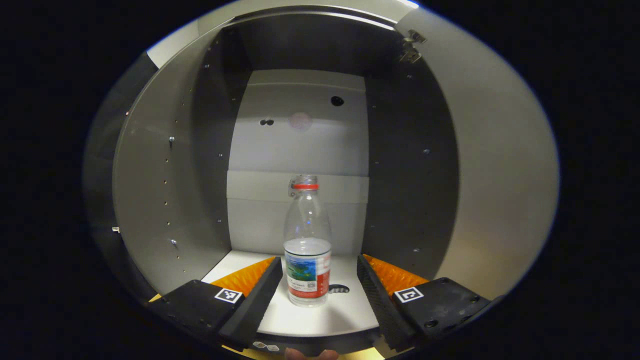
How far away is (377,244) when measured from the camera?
291 mm

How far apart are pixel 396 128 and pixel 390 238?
0.23 metres

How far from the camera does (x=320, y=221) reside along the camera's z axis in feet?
0.59

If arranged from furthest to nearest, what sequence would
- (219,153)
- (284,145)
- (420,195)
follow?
(284,145) → (219,153) → (420,195)

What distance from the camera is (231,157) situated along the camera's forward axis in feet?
1.12

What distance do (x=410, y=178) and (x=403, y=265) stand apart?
0.16 metres

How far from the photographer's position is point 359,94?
0.38 metres

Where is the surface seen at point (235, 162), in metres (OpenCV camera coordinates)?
(-0.197, -0.052, 0.340)

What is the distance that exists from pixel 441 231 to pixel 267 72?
0.58m

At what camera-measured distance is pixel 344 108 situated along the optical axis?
0.38 metres

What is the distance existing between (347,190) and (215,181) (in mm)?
296

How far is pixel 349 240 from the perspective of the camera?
0.37m

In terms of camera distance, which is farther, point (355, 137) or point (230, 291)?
point (355, 137)

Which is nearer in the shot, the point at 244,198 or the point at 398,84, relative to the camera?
the point at 398,84

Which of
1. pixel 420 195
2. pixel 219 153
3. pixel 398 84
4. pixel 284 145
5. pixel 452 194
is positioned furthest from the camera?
pixel 284 145

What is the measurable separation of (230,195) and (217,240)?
4.94 inches

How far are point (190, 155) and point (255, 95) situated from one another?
274 mm

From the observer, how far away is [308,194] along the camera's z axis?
186 millimetres

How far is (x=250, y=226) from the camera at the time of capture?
0.34 metres

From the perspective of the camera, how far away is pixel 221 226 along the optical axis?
12.14 inches

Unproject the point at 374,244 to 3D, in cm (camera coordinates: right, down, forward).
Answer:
(12.0, 15.1, 30.5)

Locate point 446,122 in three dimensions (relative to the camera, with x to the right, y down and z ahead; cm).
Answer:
(15.1, -8.0, 13.1)

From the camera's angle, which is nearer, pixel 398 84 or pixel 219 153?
pixel 398 84
